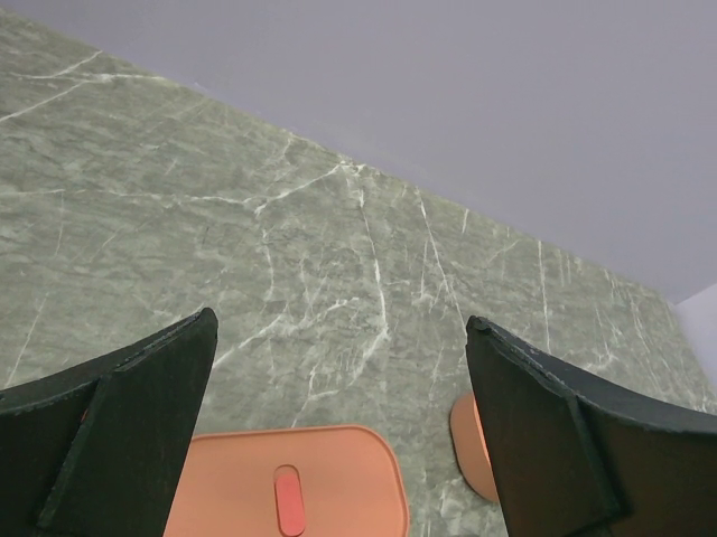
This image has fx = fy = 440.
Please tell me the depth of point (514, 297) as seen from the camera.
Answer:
591 mm
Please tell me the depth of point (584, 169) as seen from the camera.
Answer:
618 mm
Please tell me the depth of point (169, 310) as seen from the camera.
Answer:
350 mm
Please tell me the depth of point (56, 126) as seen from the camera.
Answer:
397 mm
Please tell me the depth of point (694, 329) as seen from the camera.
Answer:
817 mm
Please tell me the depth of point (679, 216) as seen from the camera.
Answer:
687 mm
